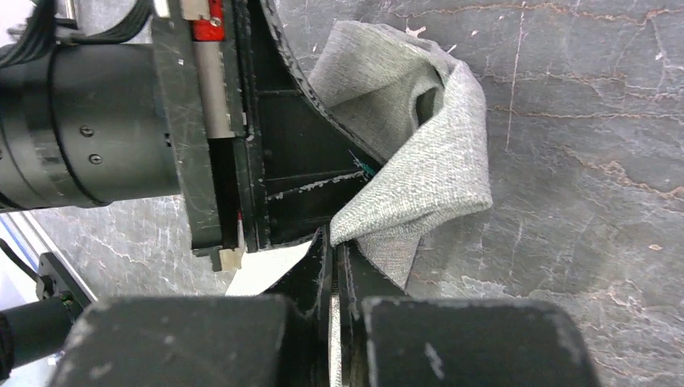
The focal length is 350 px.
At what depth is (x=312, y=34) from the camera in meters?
0.215

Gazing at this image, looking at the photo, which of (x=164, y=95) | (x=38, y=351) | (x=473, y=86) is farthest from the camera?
(x=38, y=351)

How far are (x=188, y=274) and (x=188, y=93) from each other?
0.783 ft

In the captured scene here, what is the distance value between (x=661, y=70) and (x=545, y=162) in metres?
0.051

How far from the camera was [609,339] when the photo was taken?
147 mm

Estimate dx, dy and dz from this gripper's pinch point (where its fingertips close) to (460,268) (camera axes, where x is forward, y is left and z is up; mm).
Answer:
(28, -63, -21)

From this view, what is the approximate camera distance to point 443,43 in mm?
175

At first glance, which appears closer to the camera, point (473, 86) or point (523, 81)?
point (473, 86)

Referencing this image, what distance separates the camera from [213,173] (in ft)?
0.387

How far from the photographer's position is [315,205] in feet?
0.490

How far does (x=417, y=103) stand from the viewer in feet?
0.524

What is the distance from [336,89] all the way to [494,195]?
0.093m

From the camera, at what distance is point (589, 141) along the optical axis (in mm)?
146

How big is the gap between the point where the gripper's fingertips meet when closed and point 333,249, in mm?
33

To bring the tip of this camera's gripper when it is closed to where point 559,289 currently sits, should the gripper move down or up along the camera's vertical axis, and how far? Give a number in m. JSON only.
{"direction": "down", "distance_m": 0.026}

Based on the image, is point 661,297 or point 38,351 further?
point 38,351

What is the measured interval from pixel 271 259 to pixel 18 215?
0.496 metres

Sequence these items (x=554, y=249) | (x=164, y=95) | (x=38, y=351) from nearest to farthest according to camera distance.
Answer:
1. (x=164, y=95)
2. (x=554, y=249)
3. (x=38, y=351)

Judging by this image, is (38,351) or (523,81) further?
(38,351)

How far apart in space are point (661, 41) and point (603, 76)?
0.064 feet

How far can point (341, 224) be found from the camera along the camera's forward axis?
122mm

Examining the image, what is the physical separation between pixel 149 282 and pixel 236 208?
0.263 m

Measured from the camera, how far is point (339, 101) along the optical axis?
0.584 feet

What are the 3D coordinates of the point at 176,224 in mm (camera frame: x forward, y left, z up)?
(304, 143, -26)

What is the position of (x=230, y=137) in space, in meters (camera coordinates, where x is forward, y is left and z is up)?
(0.115, 0.036, 0.019)

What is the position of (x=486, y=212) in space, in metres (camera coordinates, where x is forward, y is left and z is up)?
(0.169, -0.071, -0.009)

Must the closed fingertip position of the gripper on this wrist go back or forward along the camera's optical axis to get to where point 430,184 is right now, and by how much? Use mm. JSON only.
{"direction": "back", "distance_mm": 35}
